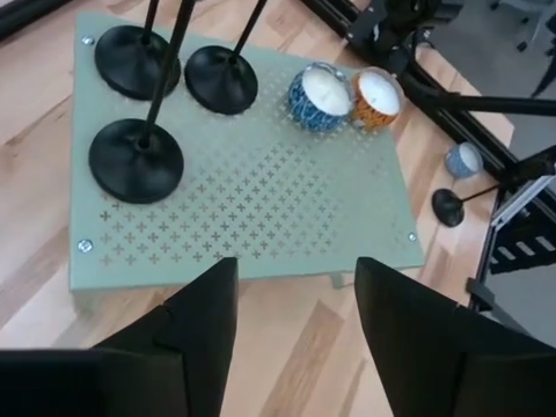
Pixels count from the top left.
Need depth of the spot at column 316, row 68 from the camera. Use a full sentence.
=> From where the picture was taken, the spot at column 316, row 68 is about 37.0 centimeters away.
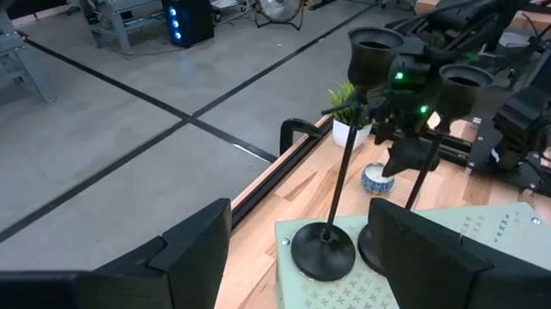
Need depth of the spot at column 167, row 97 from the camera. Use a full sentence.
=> From where the picture was taken, the spot at column 167, row 97 is about 267.9 centimeters away.
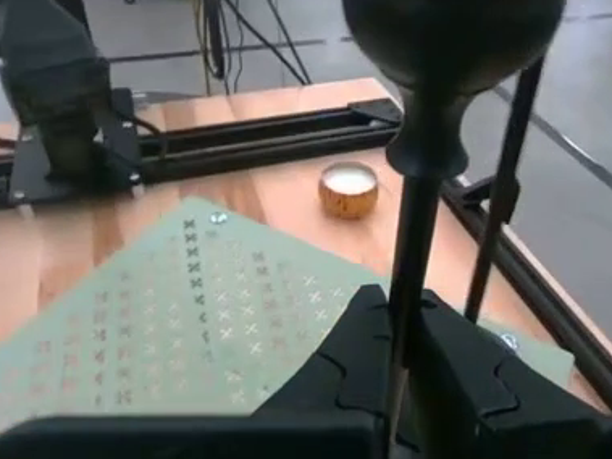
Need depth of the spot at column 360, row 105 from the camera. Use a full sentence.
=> From where the picture was taken, the spot at column 360, row 105 is about 67.6 centimeters away.
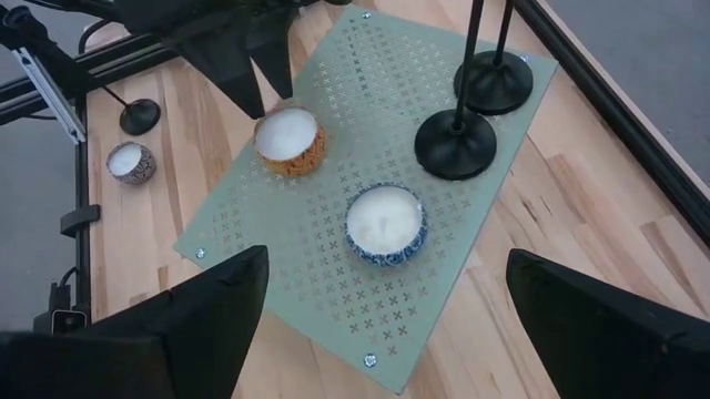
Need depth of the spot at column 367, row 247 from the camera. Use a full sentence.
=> From where the picture was taken, the spot at column 367, row 247 is about 25.8 centimeters away.
